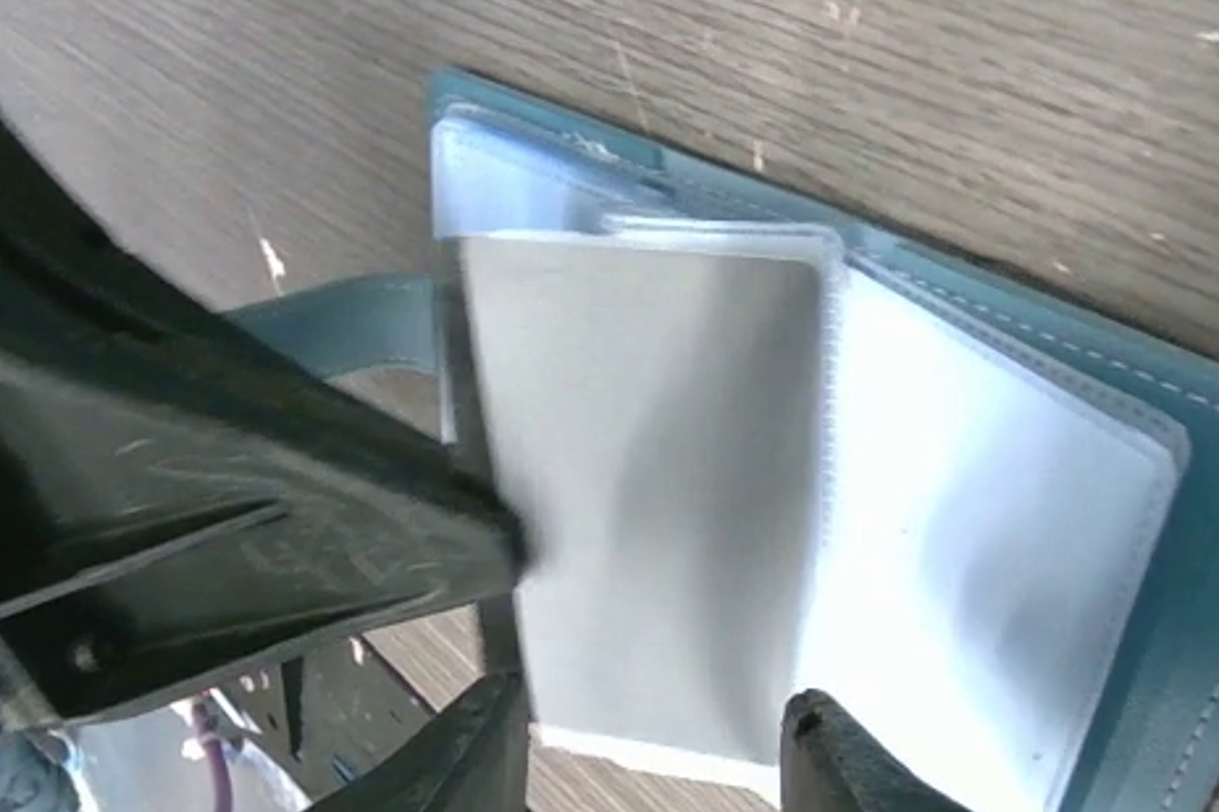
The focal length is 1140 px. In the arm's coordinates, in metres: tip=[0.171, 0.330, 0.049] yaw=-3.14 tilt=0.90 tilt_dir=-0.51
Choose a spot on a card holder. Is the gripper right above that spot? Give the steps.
Card holder: pixel (1217, 545)
Spot straight below the gripper: (817, 623)
Offset right in the picture ≈ 0.053 m
Offset up in the picture ≈ 0.031 m
Picture right, in the arm's axes = (cos(yaw), sin(yaw)) = (cos(-3.14), sin(-3.14)) = (-1.000, -0.002)
Picture up, in the arm's axes = (-sin(yaw), cos(yaw)) = (0.002, -1.000)
Move = offset right · picture right + offset up · picture up = 0.053 · (-1.000, -0.002) + 0.031 · (0.002, -1.000) = (-0.053, -0.031) m
Goal = tip + move = (0.171, 0.330) + (-0.053, -0.031) = (0.118, 0.299) m
Length of the move = √((-0.053)² + (-0.031)²) = 0.061 m
Lined up (within 0.02 m)? 0.061 ≥ 0.02, so no
